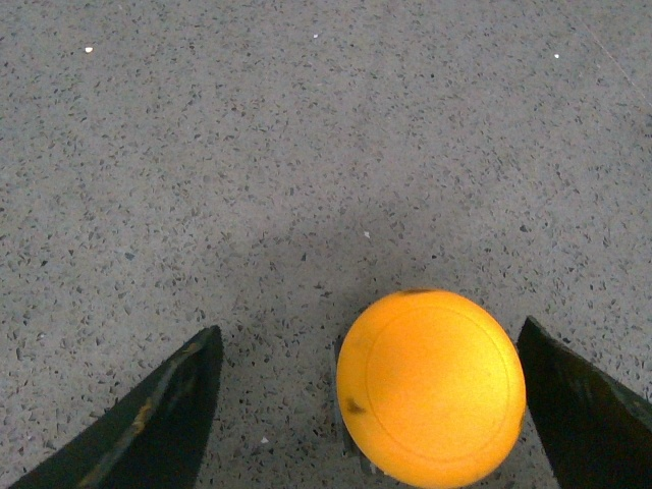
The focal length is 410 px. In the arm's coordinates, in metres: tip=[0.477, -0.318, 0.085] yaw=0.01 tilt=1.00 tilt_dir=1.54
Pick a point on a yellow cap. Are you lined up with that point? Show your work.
Yellow cap: at (430, 385)
Where the gripper would land, going straight down: (361, 336)
Gap right in the image ≈ 0.009 m
Gap up in the image ≈ -0.015 m
Image right, in the arm's axes = (cos(yaw), sin(yaw)) = (cos(0.01), sin(0.01)) = (1.000, 0.010)
Image up, in the arm's axes = (-sin(yaw), cos(yaw)) = (-0.010, 1.000)
Move = gap right × image right + gap up × image up = 0.009 × (1.000, 0.010) + (-0.015) × (-0.010, 1.000) = (0.009, -0.015) m
Goal = tip + move = (0.477, -0.318) + (0.009, -0.015) = (0.486, -0.333) m
Distance to move = √(0.009² + (-0.015)²) = 0.017 m
Lined up (within 0.02 m)? 0.017 < 0.02, so yes
